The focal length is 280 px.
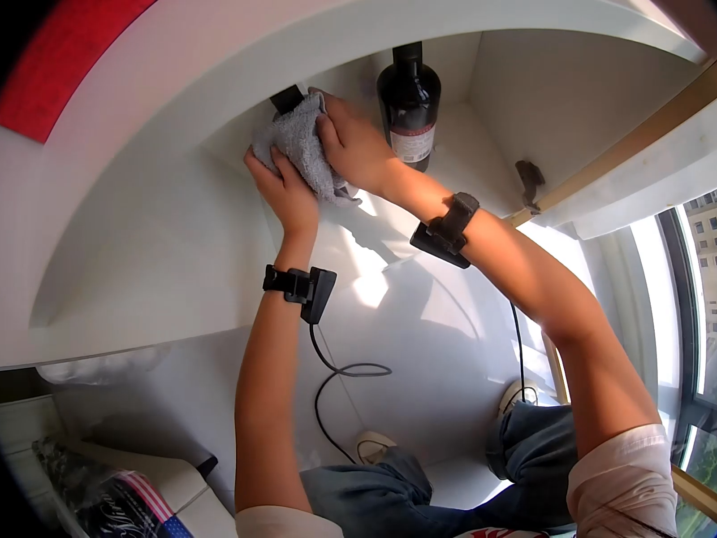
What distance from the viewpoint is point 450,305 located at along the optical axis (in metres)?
0.509

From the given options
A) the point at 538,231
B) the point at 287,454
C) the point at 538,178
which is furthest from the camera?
the point at 538,231

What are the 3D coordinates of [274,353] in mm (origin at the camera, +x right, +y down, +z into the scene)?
(-86, 85, 261)

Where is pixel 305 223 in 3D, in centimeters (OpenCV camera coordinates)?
(-5.8, -5.0, 30.0)

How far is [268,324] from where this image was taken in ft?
0.891

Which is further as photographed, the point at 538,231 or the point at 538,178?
the point at 538,231

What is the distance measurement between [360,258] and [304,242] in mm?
258

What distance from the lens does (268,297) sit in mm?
285

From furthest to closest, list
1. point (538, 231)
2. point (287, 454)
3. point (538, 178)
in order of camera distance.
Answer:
1. point (538, 231)
2. point (538, 178)
3. point (287, 454)

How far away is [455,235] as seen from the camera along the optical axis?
22.3cm

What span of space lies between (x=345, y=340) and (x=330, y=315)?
2.31 inches

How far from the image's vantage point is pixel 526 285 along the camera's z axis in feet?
0.639

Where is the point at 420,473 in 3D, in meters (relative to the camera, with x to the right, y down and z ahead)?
(0.110, 0.395, 0.415)

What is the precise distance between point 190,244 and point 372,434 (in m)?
0.478

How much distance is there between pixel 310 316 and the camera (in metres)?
0.334

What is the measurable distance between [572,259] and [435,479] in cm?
60.9

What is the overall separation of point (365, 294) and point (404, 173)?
33.8 centimetres

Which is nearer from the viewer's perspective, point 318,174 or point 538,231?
point 318,174

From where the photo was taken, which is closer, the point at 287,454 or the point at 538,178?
the point at 287,454

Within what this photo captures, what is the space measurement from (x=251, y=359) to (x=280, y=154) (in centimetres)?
21.3

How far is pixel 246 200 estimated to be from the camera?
40.5cm

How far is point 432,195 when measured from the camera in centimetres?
22.6

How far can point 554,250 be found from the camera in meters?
0.485
